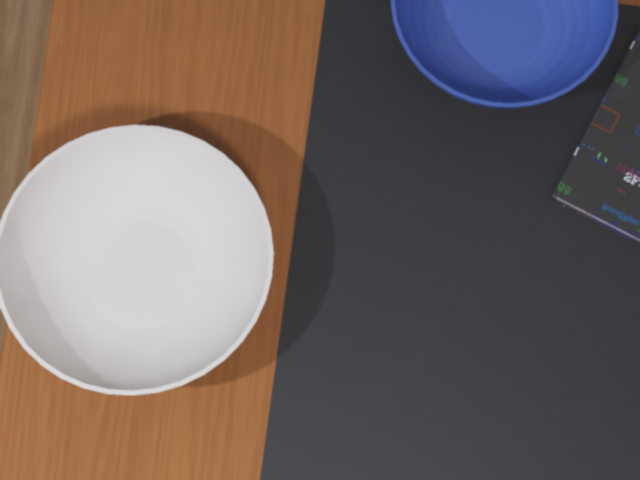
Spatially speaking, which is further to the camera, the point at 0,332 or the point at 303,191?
the point at 0,332

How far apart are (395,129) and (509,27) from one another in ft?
0.392

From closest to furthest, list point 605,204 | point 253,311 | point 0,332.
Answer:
1. point 253,311
2. point 605,204
3. point 0,332

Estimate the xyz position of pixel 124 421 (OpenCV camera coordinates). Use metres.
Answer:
(-0.138, 0.128, 0.999)

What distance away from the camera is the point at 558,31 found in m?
1.076

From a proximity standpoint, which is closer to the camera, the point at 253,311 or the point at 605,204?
the point at 253,311

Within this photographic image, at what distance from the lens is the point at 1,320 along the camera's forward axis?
182.5cm

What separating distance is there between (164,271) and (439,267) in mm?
199

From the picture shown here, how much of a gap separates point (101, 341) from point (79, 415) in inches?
2.13

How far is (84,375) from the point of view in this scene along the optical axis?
968mm

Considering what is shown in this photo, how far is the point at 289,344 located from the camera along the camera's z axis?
39.92 inches

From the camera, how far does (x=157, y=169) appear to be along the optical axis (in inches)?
40.40

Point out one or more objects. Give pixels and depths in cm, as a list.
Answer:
- bowl [134, 260]: 102.7 cm

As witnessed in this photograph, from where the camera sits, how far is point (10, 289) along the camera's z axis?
981mm

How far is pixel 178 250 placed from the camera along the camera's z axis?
3.377 feet

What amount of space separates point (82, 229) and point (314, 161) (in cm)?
17.7

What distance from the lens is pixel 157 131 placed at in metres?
1.001

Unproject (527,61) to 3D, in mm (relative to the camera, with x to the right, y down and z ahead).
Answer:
(157, -135, 1070)
